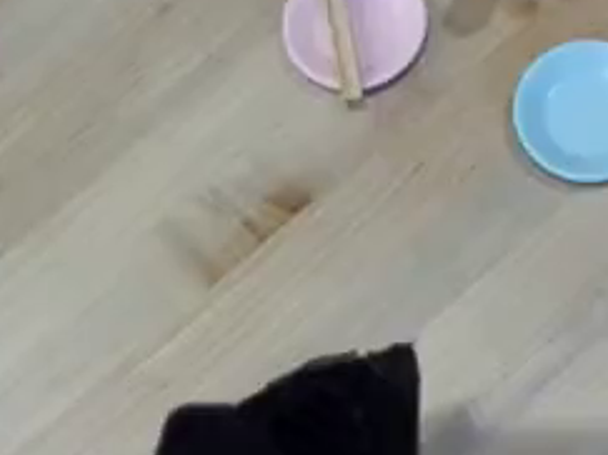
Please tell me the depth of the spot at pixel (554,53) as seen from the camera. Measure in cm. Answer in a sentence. The spot at pixel (554,53) sits 47.9 centimeters from the camera.
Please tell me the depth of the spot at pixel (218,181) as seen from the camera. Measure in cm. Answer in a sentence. The spot at pixel (218,181) sits 50.8 centimeters from the camera.
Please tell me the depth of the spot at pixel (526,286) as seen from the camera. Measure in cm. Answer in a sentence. The spot at pixel (526,286) sits 46.0 centimeters from the camera.
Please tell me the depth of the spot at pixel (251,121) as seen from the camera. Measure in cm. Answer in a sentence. The spot at pixel (251,121) sits 51.4 centimeters from the camera.
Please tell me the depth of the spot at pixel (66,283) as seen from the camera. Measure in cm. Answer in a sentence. The spot at pixel (66,283) sits 50.9 centimeters from the camera.
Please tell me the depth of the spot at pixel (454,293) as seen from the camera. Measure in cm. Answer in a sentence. The spot at pixel (454,293) sits 46.6 centimeters from the camera.
